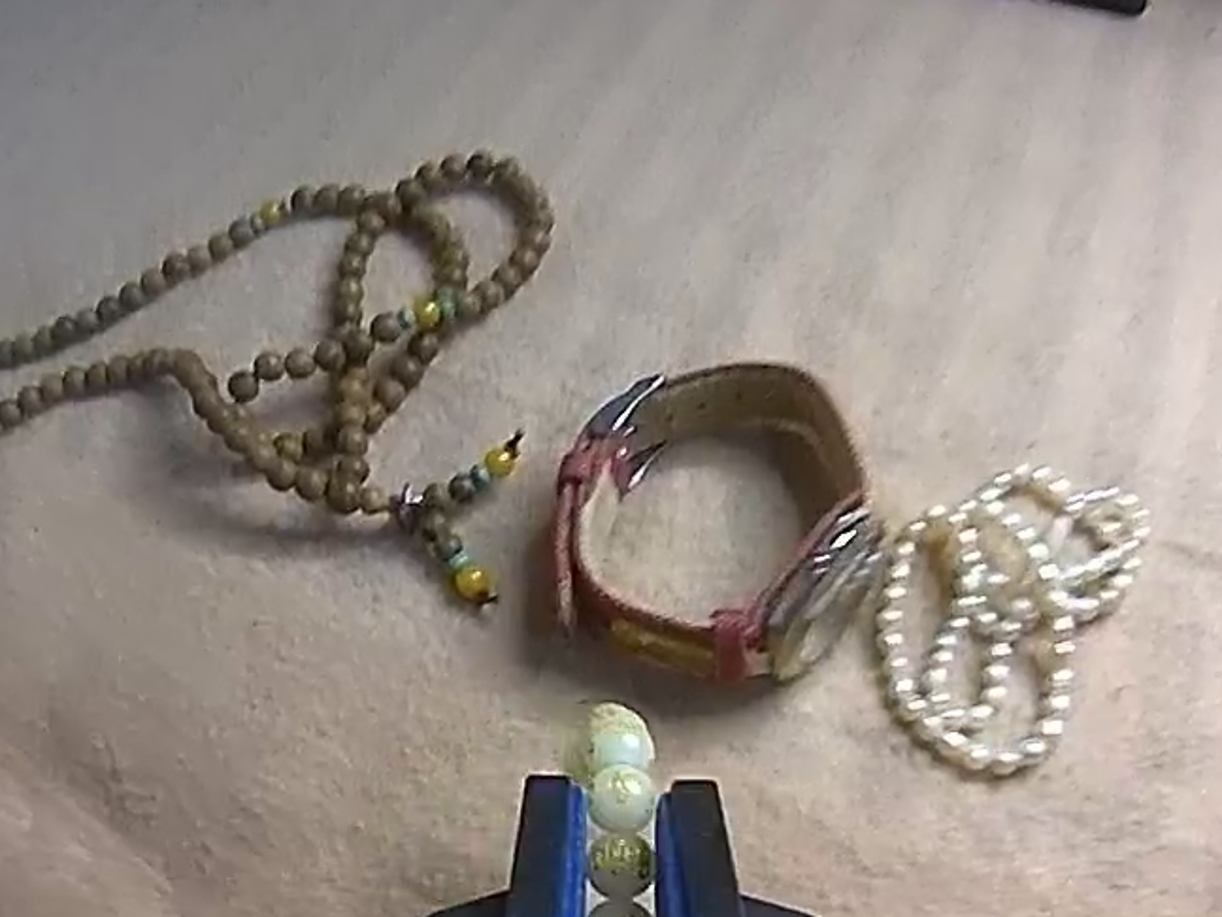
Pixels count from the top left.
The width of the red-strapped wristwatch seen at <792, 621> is 2 in.
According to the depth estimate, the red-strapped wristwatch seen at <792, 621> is 7 in from the camera.
